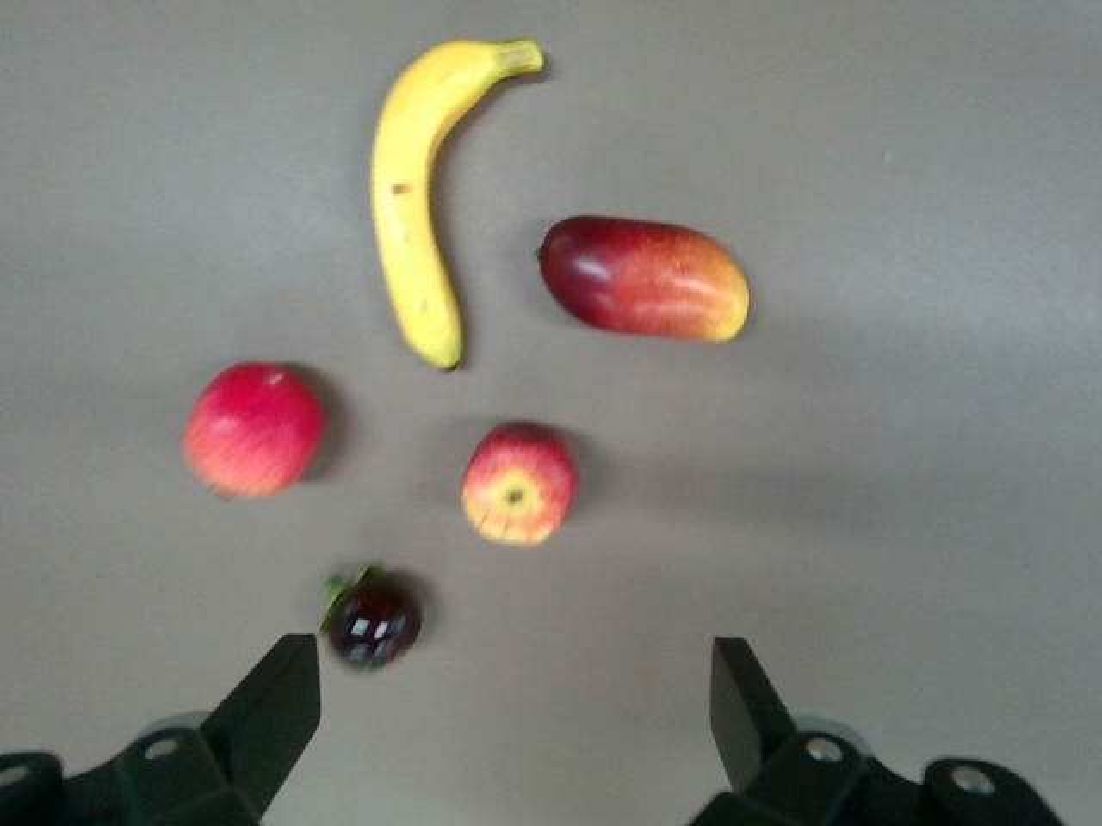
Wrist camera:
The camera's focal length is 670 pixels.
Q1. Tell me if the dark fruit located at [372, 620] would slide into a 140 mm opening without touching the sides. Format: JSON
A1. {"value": true}

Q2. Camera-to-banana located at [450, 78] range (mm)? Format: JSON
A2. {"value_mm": 367}

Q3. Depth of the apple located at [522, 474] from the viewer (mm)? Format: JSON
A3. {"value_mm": 377}

